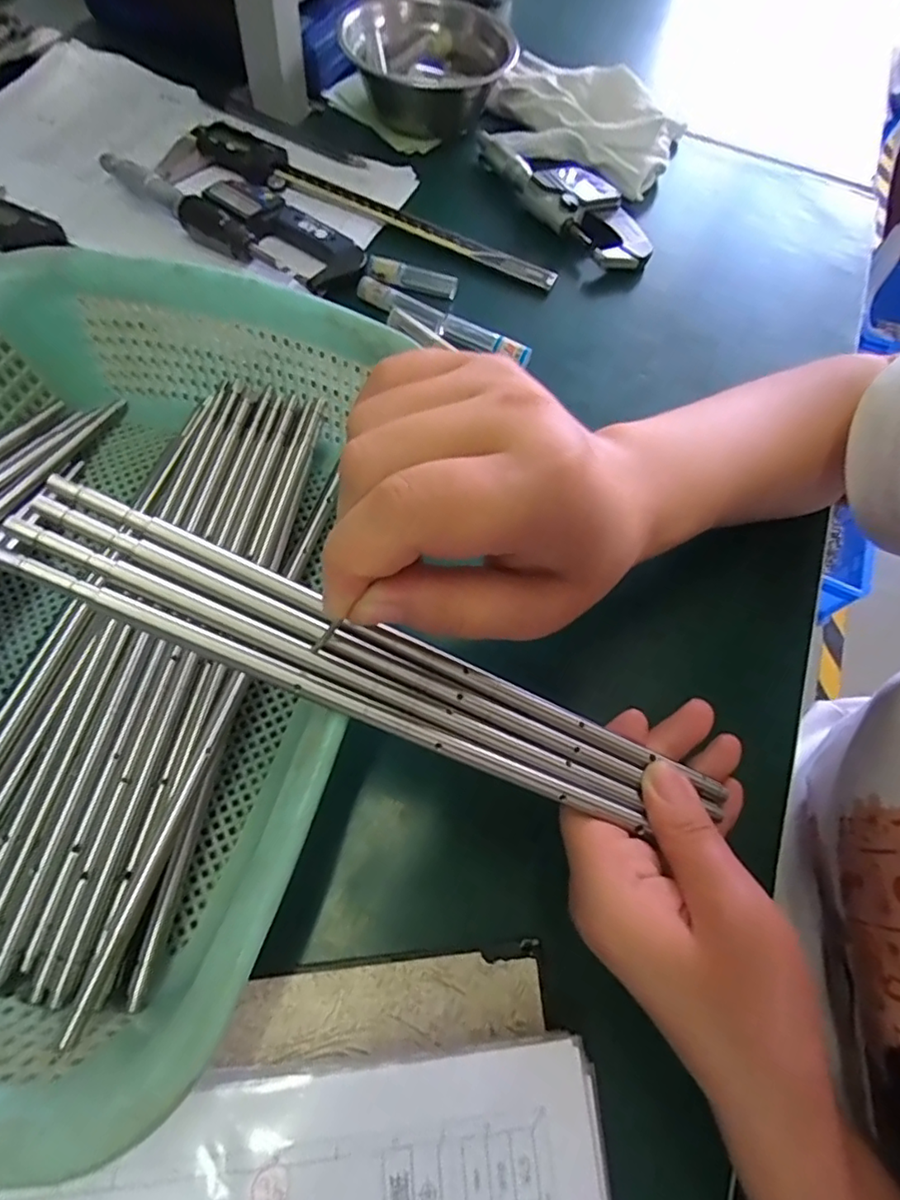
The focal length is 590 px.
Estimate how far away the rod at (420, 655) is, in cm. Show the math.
Opposite edges: (60, 499), (723, 811)
Real size ≈ 24.7 cm
Apparent size = sqrt((723 - 60)^2 + (811 - 499)^2) = 733 px
Depth = focal length * real size / apparent size = 590 * 24.7 / 733 = 19.9 cm
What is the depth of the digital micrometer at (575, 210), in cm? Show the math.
Opposite edges: (480, 131), (649, 258)
Real size ≈ 14.8 cm
Apparent size = sqrt((649 - 480)^2 + (258 - 131)^2) = 211 px
Depth = focal length * real size / apparent size = 590 * 14.8 / 211 = 41.4 cm
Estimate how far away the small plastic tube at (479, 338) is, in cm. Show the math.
Opposite edges: (440, 324), (529, 361)
Real size ≈ 5.8 cm
Apparent size = sqrt((529 - 440)^2 + (361 - 324)^2) = 96 px
Depth = focal length * real size / apparent size = 590 * 5.8 / 96 = 35.6 cm
